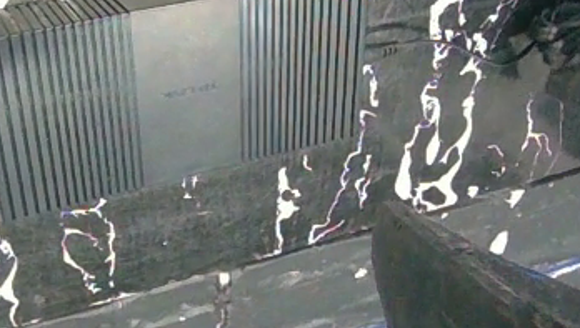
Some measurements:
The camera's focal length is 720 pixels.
- Does pixel (194, 2) sit beyond the 530 millimeters mark from the camera? Answer yes or no.
- No.
- Say the depth of pixel (524, 44). No need to be exact.
- 354 millimeters.
- From this vantage point, how far off is pixel (47, 293)? No need to be exact.
- 282 millimeters.
